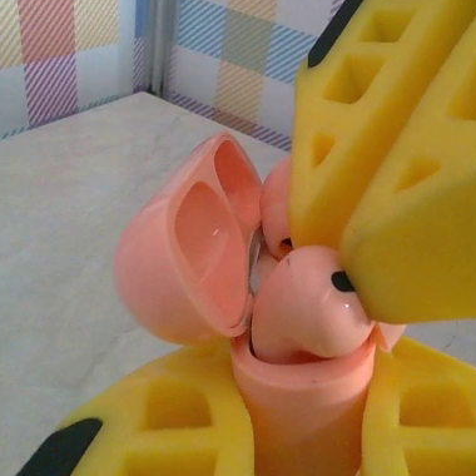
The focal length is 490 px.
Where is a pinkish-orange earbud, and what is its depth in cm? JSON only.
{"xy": [278, 181], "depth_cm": 8.7}
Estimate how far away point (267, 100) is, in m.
0.83
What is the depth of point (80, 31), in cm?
71.4
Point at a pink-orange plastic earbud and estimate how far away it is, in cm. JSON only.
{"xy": [308, 316], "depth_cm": 6.3}
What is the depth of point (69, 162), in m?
0.61
